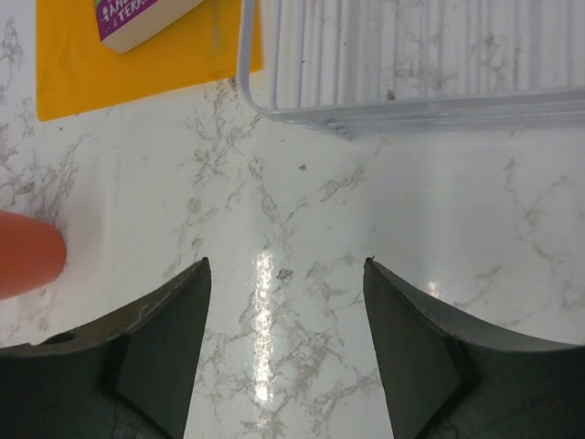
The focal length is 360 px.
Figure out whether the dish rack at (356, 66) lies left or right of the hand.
right
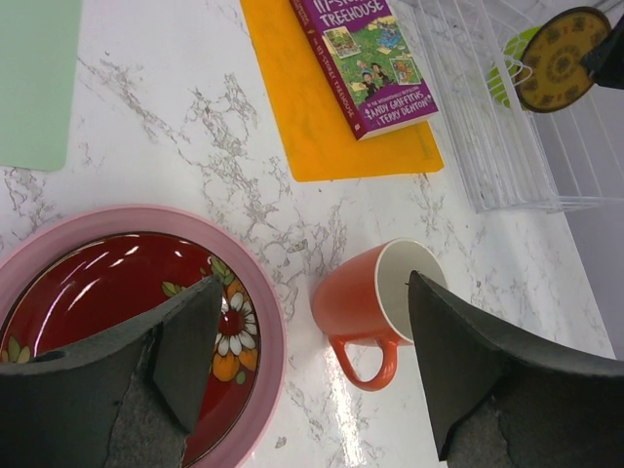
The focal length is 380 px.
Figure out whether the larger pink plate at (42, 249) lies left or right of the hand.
left
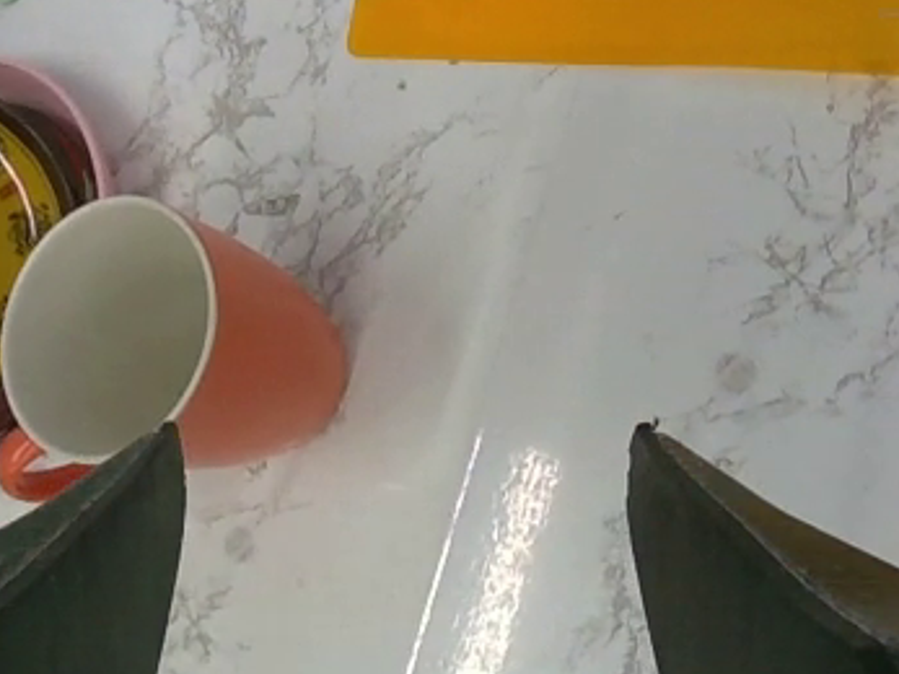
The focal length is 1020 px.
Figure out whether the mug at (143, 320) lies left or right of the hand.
left
